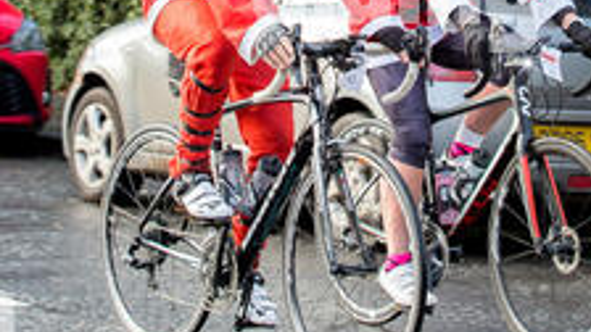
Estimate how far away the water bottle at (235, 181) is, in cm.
606.8
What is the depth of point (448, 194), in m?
6.38
